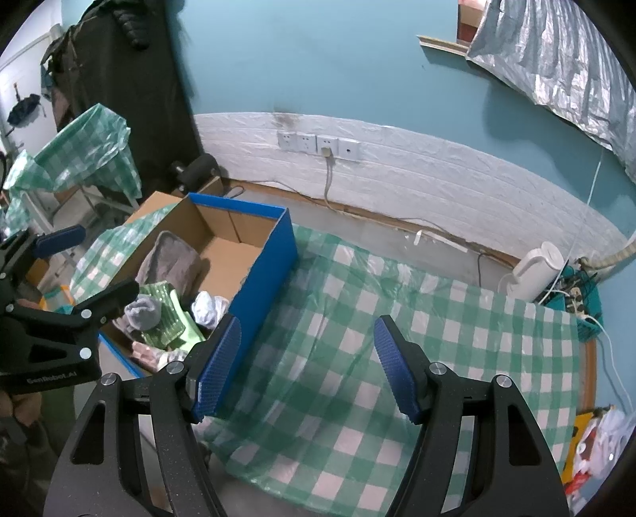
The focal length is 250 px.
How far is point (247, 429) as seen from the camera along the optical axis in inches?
9.92

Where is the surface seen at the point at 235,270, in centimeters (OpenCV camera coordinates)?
(-13.1, 2.4, 43.5)

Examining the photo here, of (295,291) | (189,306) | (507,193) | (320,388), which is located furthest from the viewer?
(507,193)

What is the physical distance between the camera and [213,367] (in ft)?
0.260

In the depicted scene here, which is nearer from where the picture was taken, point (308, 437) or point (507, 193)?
point (308, 437)

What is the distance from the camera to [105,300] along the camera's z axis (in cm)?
11.0

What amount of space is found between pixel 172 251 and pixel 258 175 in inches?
32.86

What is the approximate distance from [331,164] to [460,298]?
0.719 m

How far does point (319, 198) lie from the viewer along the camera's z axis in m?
1.064

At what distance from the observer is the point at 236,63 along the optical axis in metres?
0.690

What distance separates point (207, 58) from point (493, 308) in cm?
122.5

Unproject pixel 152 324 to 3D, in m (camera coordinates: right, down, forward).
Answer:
(-0.223, 0.096, 0.293)

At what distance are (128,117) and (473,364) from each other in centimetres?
129.5

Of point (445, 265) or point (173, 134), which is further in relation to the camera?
point (173, 134)

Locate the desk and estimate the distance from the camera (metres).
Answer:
(358, 358), 0.321 metres

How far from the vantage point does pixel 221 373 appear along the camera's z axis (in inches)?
3.35

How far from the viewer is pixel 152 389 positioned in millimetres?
60

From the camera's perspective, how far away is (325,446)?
24.4 cm
